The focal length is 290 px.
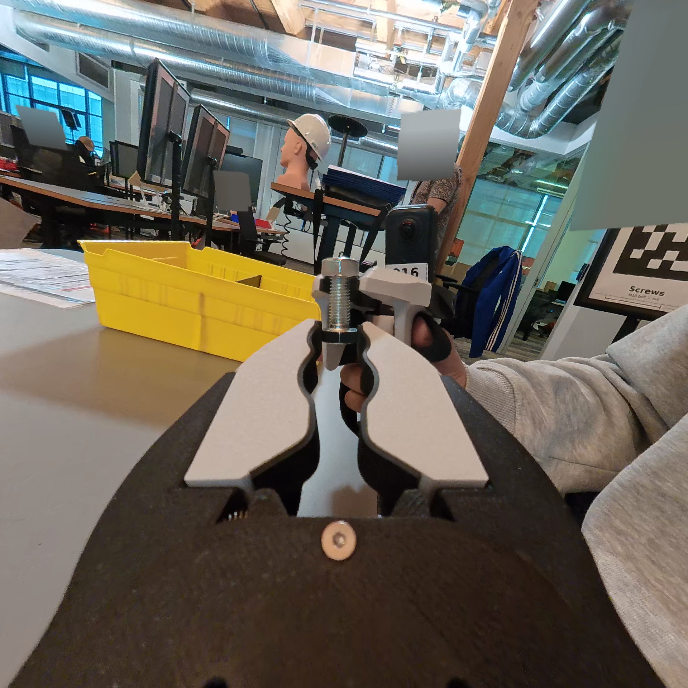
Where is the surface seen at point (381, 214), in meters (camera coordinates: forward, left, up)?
(1.537, -0.201, 0.692)

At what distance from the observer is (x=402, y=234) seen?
254 millimetres

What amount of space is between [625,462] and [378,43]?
16.423 ft

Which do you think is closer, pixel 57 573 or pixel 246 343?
pixel 57 573

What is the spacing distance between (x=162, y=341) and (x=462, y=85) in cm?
416.6

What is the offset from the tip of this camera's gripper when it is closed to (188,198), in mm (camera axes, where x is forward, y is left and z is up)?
(4294, 2387, 2230)

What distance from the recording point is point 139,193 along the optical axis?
10.413ft

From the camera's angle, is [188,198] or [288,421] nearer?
[288,421]

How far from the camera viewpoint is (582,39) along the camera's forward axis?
1.95 metres

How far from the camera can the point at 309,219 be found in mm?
1791

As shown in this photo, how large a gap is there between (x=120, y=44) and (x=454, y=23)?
489.5 centimetres

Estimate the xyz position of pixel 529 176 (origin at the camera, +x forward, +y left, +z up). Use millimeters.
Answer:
(4635, -2972, 2695)

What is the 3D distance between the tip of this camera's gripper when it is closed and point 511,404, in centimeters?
21.0

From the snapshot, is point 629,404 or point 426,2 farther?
point 426,2

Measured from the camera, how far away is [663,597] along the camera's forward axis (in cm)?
15.4

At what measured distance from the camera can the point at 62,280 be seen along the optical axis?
484mm

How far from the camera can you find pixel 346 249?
259.6cm

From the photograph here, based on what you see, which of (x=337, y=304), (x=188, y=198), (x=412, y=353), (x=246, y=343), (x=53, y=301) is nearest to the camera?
(x=412, y=353)

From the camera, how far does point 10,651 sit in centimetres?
11.3

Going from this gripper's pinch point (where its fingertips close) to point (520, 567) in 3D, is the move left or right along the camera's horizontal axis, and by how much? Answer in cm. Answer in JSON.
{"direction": "right", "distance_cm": 3.0}

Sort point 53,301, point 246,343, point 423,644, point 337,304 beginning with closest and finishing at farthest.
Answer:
point 423,644
point 337,304
point 246,343
point 53,301

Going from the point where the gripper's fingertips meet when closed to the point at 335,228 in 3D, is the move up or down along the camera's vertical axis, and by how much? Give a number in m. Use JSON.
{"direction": "up", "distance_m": 0.657}

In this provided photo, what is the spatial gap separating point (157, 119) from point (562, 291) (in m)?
4.96

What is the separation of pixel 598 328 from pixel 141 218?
3.70 meters

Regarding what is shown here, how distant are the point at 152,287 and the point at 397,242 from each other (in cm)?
28.1

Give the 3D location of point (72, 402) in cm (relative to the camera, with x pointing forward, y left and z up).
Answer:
(24.0, 22.5, -4.9)

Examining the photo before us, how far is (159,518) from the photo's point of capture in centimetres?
5.7
